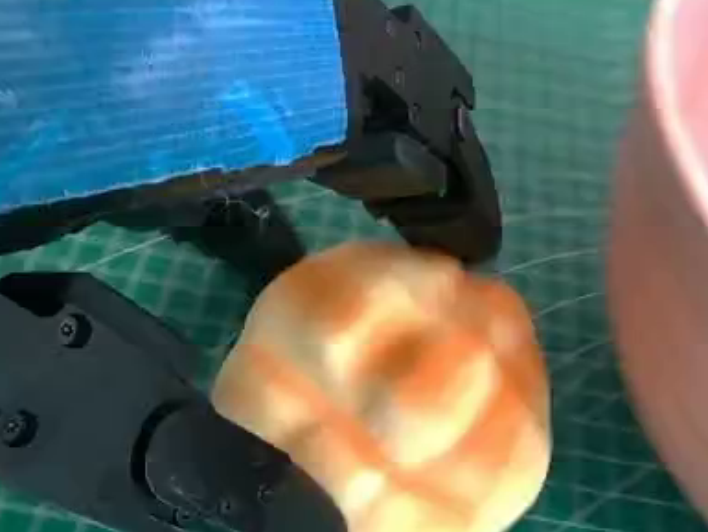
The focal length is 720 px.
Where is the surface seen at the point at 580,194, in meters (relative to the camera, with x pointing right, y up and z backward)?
(0.077, 0.024, -0.246)

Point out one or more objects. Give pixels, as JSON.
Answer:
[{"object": "roll", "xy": [390, 405]}]

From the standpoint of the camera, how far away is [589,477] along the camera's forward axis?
0.595 ft

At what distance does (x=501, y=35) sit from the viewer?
0.977 ft

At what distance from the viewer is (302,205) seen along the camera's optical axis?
8.84 inches

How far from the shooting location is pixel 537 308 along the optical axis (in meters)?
0.214

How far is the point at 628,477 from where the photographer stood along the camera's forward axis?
0.183 metres

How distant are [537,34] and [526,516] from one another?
207mm

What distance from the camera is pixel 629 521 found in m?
0.175

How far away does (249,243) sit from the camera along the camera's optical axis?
20.5cm

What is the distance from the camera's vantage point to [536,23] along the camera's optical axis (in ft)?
1.010

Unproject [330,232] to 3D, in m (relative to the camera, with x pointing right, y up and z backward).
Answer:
(-0.007, 0.010, -0.219)
